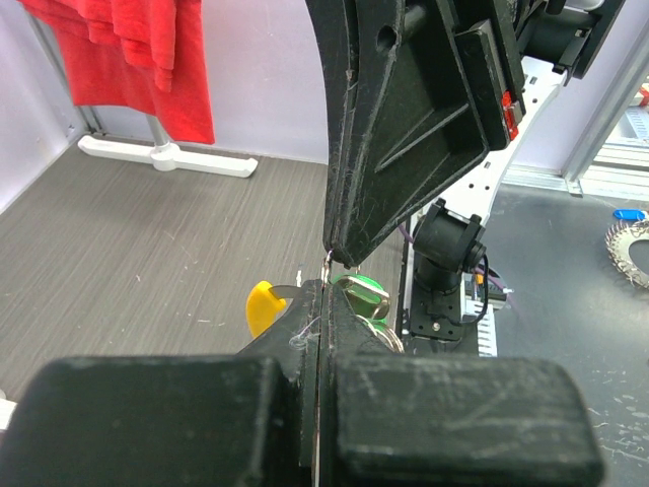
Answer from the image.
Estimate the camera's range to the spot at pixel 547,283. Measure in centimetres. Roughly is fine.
Approximately 60 cm.
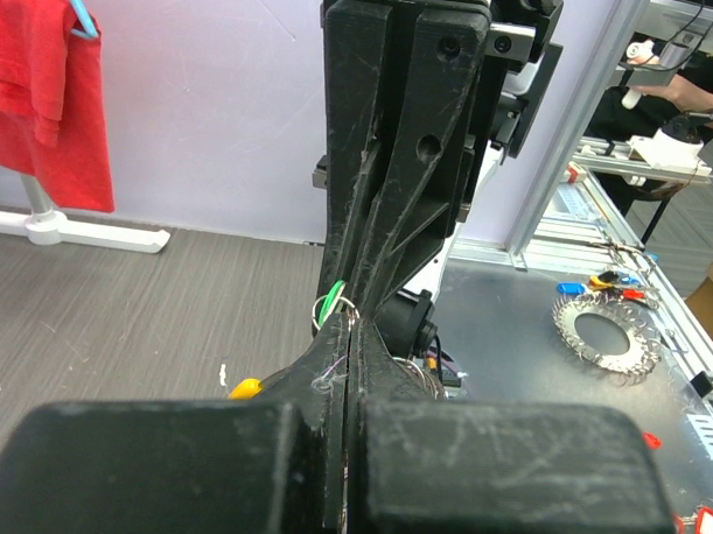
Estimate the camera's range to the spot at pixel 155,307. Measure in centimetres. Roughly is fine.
Approximately 63 cm.
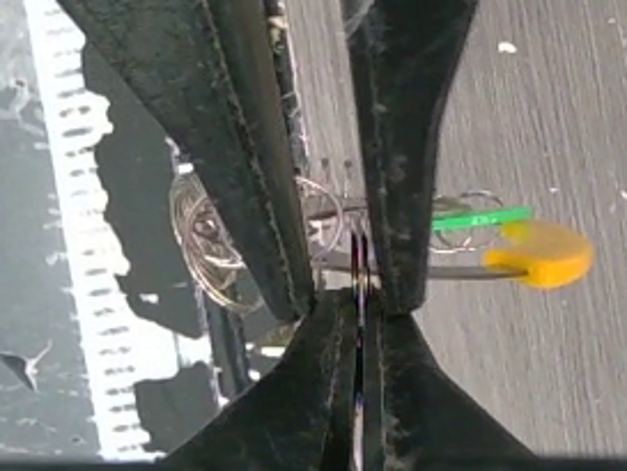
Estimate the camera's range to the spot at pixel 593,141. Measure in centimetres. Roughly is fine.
Approximately 47 cm.
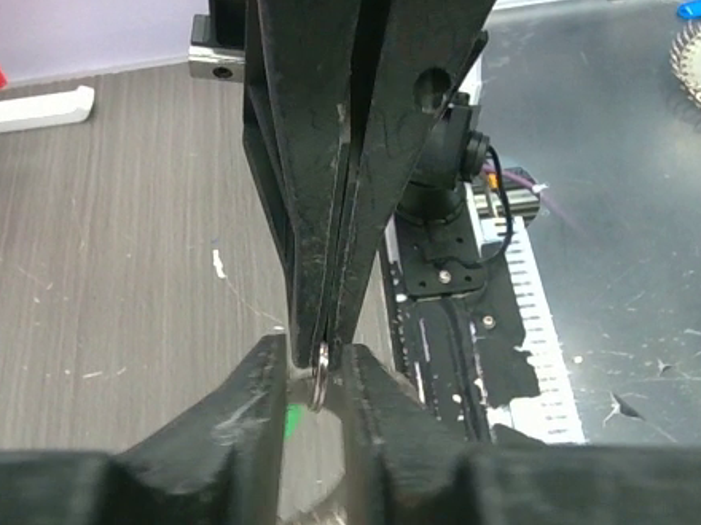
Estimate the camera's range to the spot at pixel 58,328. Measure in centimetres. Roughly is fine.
Approximately 56 cm.
